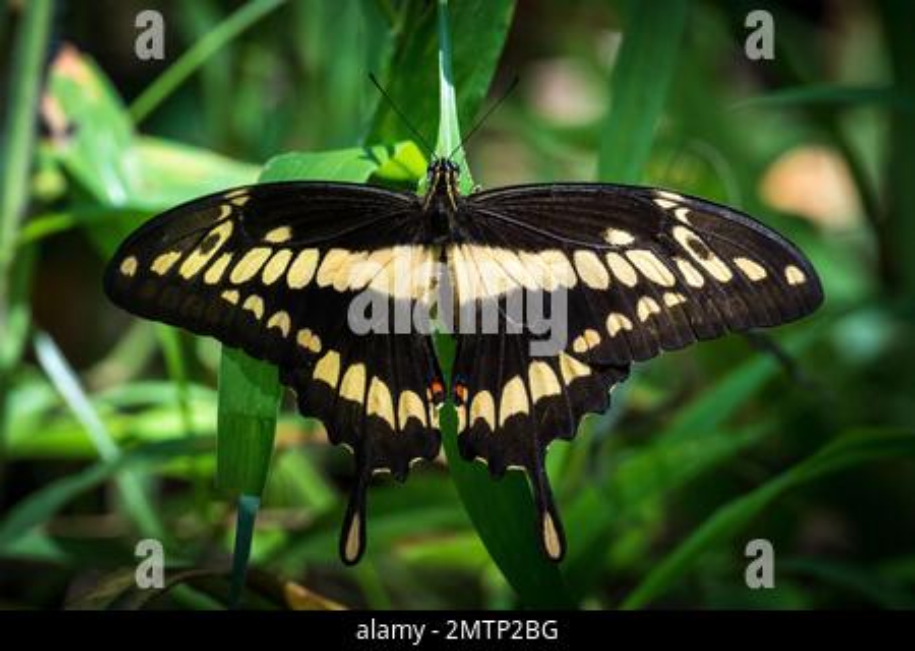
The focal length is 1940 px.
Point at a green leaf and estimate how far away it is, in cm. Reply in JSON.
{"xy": [245, 422], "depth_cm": 28.8}
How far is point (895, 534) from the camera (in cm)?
43.5
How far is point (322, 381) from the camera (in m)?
0.30
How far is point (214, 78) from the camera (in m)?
0.45
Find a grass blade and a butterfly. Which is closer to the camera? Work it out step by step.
Grass blade: at (96, 434), depth ≈ 36.3 cm
Butterfly: at (476, 269), depth ≈ 31.2 cm
Compare the depths: 31.2 < 36.3
Closer to the camera: butterfly
